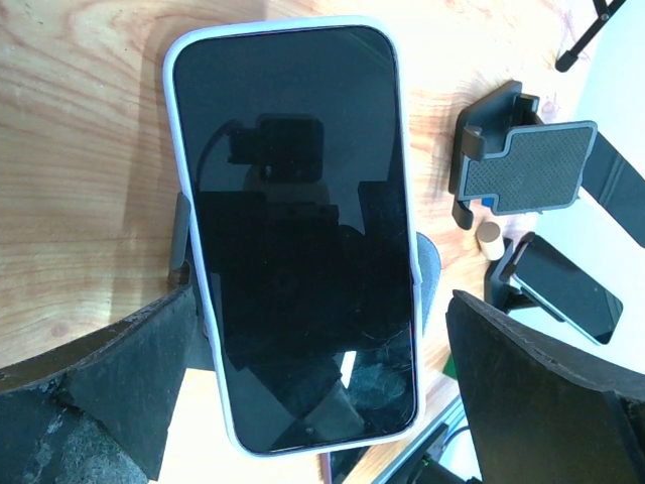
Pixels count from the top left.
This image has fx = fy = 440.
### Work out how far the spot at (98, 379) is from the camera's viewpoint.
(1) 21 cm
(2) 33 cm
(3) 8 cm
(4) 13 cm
3

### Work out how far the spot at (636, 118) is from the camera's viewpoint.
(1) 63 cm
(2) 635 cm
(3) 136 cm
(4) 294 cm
1

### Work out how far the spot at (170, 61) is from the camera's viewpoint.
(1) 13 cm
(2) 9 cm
1

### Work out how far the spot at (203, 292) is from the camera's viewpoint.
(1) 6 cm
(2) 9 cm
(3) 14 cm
3

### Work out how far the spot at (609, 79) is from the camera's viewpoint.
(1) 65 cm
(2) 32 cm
1

